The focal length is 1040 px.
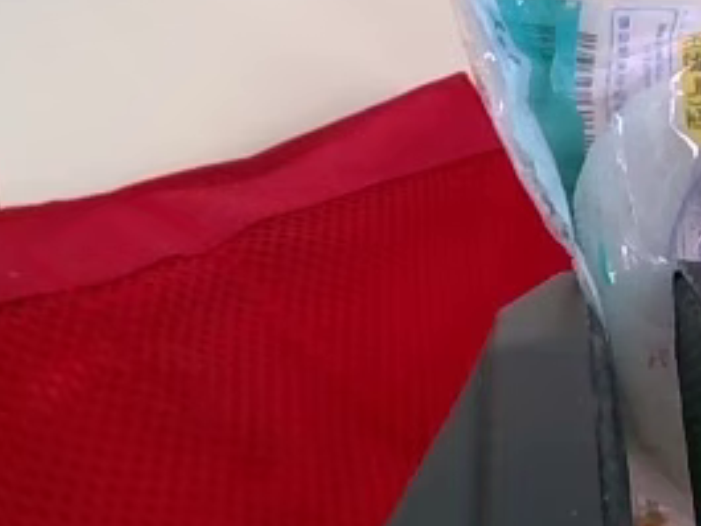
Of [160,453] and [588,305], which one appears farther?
[160,453]

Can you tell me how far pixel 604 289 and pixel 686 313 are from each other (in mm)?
11

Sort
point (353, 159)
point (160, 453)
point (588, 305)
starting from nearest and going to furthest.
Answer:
point (588, 305) → point (160, 453) → point (353, 159)

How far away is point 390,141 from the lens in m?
0.336

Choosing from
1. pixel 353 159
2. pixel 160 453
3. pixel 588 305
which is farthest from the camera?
pixel 353 159

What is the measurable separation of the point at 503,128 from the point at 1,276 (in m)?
0.162

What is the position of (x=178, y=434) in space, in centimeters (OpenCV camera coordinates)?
(-3.4, 3.5, 22.3)

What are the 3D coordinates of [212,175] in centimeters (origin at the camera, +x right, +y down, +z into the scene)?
(-3.6, -2.4, 29.4)

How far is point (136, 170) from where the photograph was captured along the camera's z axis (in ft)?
0.971

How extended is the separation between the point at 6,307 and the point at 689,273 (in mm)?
173

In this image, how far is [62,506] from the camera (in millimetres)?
202

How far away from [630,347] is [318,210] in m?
0.198

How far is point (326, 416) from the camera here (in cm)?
23.9

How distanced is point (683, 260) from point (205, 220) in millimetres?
192

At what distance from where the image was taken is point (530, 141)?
4.08 inches

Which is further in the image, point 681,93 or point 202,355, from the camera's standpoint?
point 202,355

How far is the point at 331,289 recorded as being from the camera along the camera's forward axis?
27.3 cm

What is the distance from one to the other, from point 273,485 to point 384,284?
0.077 meters

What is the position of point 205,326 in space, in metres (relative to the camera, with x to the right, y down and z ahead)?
(-0.032, 0.014, 0.248)

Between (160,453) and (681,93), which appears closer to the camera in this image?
(681,93)

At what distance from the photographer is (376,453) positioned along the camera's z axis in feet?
0.768

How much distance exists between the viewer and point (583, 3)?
10.8 cm

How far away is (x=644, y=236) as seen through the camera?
0.328 ft
